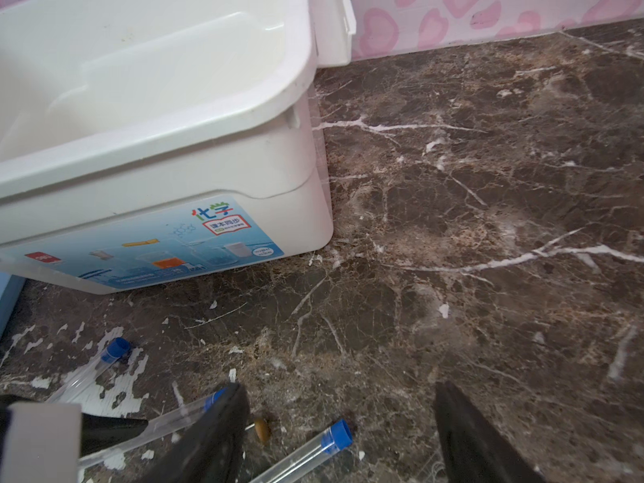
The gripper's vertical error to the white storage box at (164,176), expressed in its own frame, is 0.052 m up.
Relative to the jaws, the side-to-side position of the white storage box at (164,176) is 0.092 m left.
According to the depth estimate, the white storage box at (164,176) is 0.145 m from the camera.
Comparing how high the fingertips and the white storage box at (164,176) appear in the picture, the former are lower.
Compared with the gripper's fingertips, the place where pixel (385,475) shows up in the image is lower.
